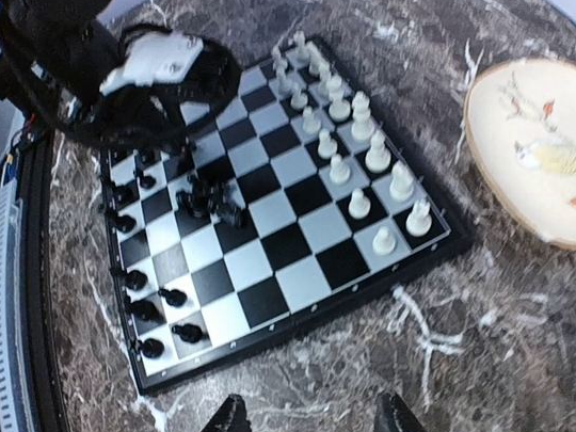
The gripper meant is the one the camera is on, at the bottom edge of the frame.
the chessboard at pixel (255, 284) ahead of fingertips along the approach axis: 0.16 m
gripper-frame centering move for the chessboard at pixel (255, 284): left: 0.04 m, down: 0.07 m
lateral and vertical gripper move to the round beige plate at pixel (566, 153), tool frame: right: 0.22 m, up: 0.03 m
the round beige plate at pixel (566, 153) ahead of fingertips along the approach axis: 0.20 m
